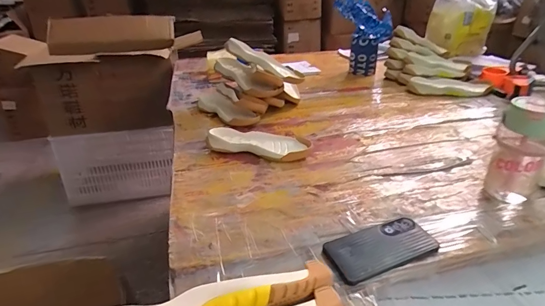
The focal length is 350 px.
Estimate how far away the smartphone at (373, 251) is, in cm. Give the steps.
Edge pixels: (334, 268), (425, 230)
True size across the view: about 14.9 cm
Size in pixels = sqrt((425 - 334)^2 + (268 - 230)^2) = 99 px
Depth = focal length * true size / size in pixels = 350 * 14.9 / 99 = 52.7 cm
